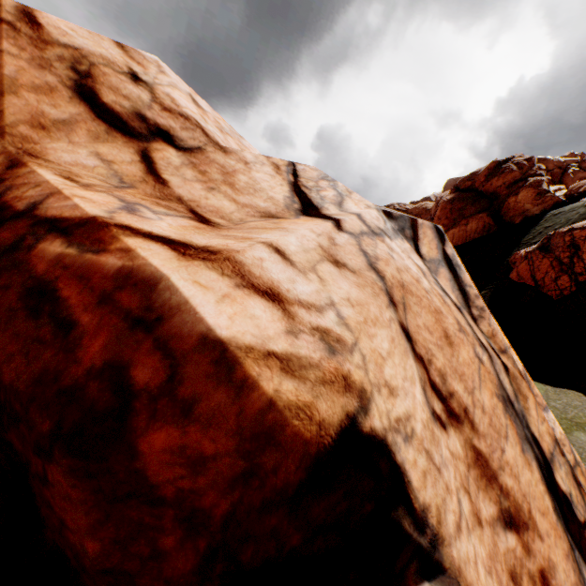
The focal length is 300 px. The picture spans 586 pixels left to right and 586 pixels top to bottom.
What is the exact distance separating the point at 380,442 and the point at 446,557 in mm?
1029

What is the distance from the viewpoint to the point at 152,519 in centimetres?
162

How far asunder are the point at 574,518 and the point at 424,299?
488cm

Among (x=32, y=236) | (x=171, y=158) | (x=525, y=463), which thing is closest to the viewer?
(x=32, y=236)

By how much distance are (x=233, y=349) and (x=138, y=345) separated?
55cm

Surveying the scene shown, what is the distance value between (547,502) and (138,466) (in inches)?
242

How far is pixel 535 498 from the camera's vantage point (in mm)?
4447

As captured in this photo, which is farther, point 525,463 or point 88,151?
point 525,463

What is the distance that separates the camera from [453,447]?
3.37 meters

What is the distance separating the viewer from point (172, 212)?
305 cm

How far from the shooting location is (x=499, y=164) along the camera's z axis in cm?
3110

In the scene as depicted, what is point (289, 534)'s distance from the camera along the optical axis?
1.81 m

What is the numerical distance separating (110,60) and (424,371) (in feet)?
18.1

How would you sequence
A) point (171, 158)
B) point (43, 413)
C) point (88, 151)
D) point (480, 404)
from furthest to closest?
point (480, 404), point (171, 158), point (88, 151), point (43, 413)

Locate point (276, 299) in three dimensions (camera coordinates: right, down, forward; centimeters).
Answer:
(-13, 5, 232)

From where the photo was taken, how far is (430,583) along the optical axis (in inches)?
83.4

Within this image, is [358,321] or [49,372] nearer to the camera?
[49,372]

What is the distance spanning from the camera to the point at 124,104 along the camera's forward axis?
3.69m

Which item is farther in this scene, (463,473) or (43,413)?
(463,473)

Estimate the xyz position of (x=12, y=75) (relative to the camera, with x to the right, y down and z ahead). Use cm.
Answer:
(-284, -220, 304)

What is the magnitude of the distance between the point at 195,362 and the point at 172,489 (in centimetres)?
67

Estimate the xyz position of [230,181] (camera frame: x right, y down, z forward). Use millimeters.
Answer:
(-861, -1534, 4111)

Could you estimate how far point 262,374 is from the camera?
1.79 m
